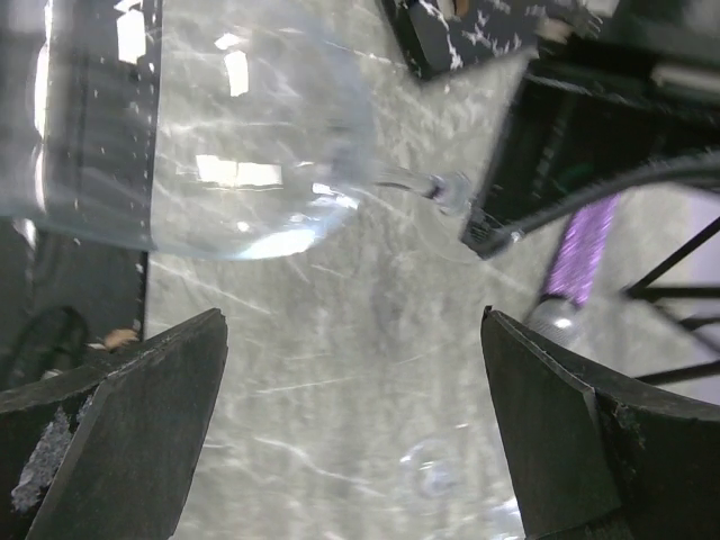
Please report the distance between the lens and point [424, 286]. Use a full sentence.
Relative to the camera, point [424, 286] sits at a depth of 41.4cm.
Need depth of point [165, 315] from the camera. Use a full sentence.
Along the camera's viewing axis, point [165, 315] is 30.9cm out.
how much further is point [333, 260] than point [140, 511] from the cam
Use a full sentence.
Relative to the camera, point [333, 260] is deeper than point [140, 511] by 27.6cm.
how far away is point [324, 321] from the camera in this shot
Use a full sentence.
From the viewpoint of this photo, point [324, 321] is 36.5cm away.
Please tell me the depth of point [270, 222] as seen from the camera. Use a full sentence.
The estimated depth of point [270, 222] from the camera is 34.7cm.
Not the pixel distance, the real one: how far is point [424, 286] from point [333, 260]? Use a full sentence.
The 3D distance between point [424, 286] and point [333, 260] comes to 9.5cm.
